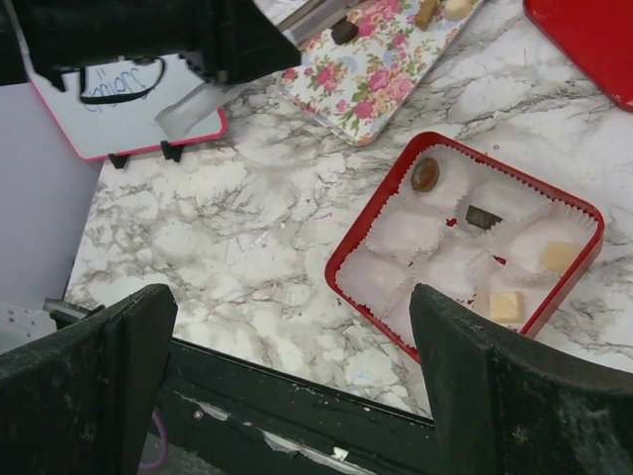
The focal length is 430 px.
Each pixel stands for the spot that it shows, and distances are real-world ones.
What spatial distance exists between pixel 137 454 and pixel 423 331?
9.0 cm

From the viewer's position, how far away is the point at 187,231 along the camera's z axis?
65.3cm

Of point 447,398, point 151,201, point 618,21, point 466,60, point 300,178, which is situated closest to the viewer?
point 447,398

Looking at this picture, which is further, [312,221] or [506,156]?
[312,221]

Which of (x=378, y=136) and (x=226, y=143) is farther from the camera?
(x=226, y=143)

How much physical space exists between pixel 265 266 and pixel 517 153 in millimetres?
317

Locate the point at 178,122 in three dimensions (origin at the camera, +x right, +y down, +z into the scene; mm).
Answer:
(-120, -100, 370)

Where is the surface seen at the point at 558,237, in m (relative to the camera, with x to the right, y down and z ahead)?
(0.210, 0.000, 0.376)

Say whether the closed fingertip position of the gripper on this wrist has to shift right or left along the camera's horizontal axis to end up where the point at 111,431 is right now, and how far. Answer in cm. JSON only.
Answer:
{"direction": "left", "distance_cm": 4.0}

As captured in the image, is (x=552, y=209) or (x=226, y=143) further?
(x=226, y=143)

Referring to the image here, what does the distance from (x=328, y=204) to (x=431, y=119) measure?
152 mm

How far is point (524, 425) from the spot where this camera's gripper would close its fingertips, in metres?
0.089

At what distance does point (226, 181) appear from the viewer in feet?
2.082

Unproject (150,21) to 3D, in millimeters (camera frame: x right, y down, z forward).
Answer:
(-118, -154, 301)

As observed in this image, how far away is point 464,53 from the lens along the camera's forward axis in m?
0.482

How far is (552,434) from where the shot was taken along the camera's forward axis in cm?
6.4

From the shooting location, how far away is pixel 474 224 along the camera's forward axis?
412mm

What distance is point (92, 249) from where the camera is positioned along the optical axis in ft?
2.557

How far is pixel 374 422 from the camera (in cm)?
43.1

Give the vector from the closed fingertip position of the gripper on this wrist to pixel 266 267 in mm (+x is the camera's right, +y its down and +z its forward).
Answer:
(-56, 19, 406)

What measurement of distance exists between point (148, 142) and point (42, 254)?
12.91 inches

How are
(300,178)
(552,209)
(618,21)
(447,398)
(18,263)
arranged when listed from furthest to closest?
(18,263) → (300,178) → (618,21) → (552,209) → (447,398)

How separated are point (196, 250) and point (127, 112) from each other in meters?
0.266

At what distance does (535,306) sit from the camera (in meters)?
0.375

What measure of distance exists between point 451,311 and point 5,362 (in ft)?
0.331

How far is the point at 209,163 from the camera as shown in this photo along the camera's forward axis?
0.665 m

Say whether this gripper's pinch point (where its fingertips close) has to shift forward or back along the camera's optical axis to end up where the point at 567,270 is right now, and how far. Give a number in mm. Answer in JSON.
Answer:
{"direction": "forward", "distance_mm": 177}
